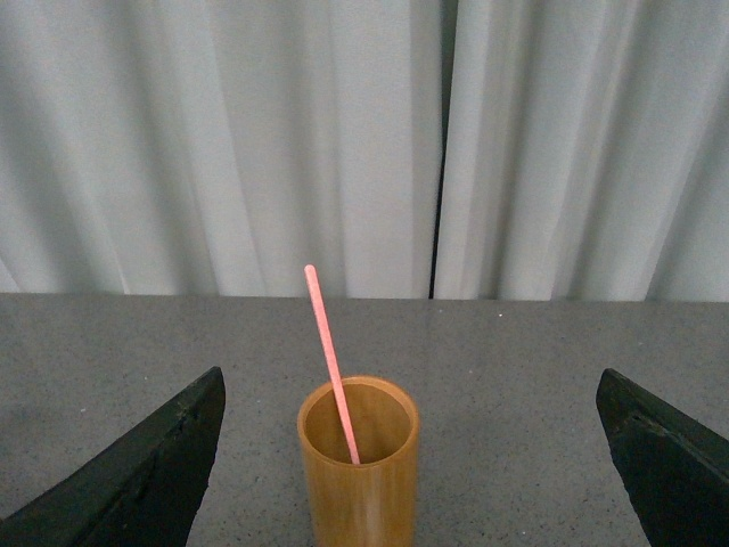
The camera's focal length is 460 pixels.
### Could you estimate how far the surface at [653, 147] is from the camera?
About 55.6 centimeters

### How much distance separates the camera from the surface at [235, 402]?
About 49.1 centimeters

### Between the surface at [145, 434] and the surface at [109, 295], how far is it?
About 70.6 centimeters

